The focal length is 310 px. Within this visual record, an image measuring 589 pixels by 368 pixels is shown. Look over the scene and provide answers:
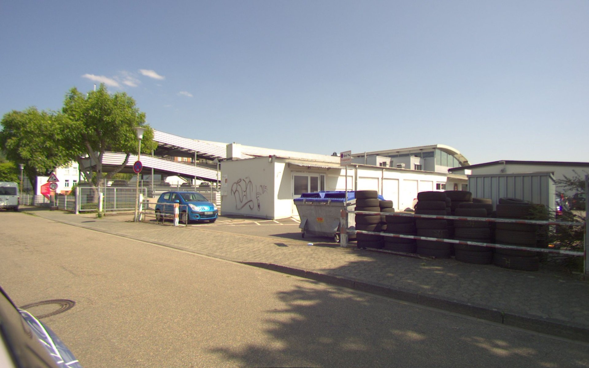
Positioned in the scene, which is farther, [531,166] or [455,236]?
[531,166]

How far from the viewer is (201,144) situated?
125 feet

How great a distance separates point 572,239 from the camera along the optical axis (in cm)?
556

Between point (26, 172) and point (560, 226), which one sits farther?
point (26, 172)

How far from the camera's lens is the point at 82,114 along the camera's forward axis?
957 inches

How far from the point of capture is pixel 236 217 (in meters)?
17.7

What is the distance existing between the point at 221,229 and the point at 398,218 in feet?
23.1

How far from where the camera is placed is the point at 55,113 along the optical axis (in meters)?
22.8

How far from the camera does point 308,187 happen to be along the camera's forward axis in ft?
57.0

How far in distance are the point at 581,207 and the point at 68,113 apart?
30130mm

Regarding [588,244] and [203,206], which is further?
[203,206]

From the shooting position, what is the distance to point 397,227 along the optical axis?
22.8 feet

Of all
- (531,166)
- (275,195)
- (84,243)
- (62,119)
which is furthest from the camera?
(531,166)

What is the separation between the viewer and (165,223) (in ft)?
45.3

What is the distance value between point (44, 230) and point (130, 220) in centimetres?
414

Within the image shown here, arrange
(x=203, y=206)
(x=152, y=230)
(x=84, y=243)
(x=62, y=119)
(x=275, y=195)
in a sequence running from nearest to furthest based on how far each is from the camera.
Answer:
(x=84, y=243), (x=152, y=230), (x=203, y=206), (x=275, y=195), (x=62, y=119)

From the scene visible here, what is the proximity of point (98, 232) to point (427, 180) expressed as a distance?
78.8 ft

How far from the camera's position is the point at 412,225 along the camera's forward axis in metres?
6.97

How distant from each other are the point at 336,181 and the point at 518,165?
1216 inches

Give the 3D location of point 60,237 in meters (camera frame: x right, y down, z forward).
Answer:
(-7.78, 1.82, 10.40)

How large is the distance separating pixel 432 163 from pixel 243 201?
50694 millimetres

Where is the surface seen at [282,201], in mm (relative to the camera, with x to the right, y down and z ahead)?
(-365, 973, 16144)

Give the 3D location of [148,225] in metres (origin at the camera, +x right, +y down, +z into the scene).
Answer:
(-6.31, 1.83, 13.64)
